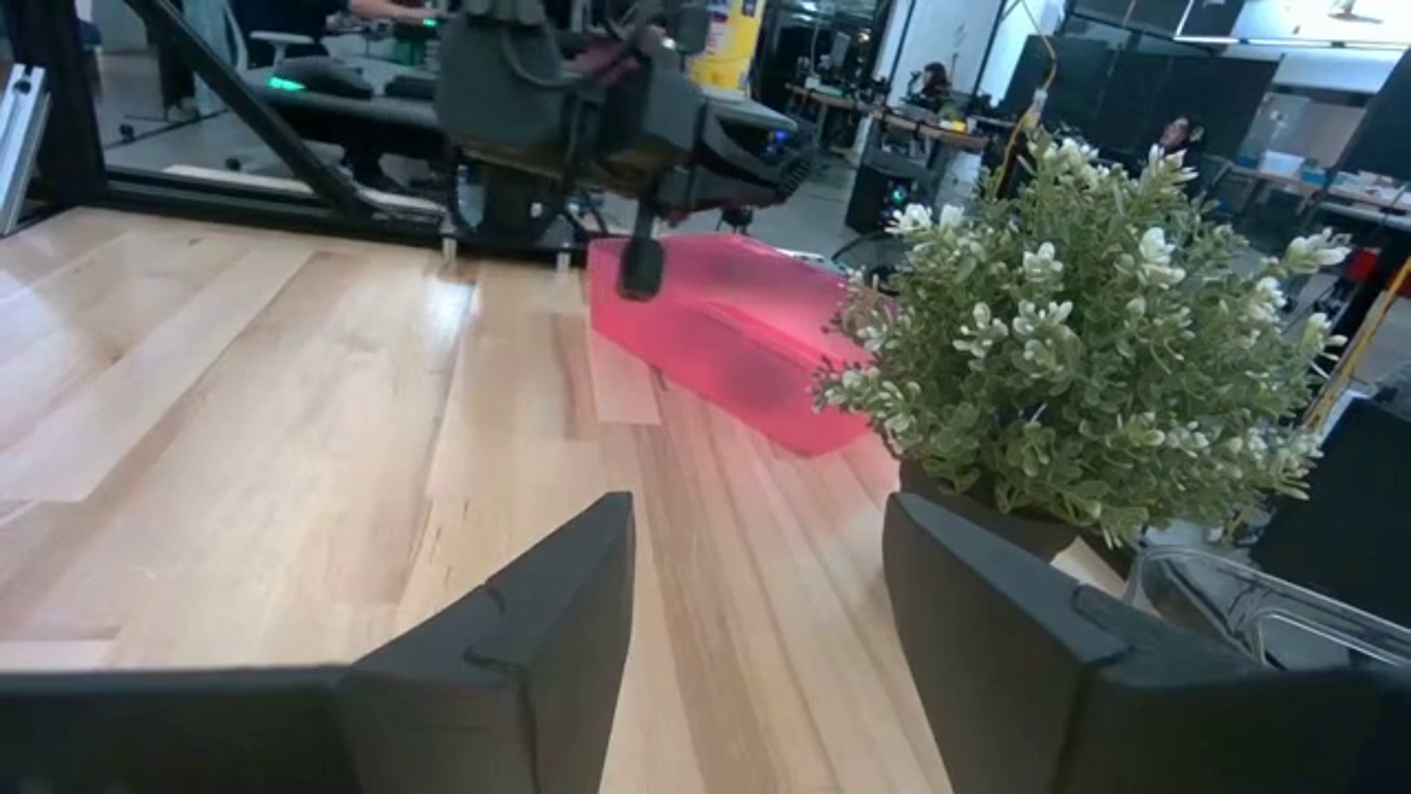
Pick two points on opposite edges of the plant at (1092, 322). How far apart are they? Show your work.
Real size ≈ 13.0 cm
Endpoints: (1041, 513), (1132, 177)
Size in pixels = √((1132 − 1041)² + (513 − 177)²) = 348 px
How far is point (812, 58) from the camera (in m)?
4.75
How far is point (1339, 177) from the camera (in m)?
2.46
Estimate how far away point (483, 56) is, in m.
0.34
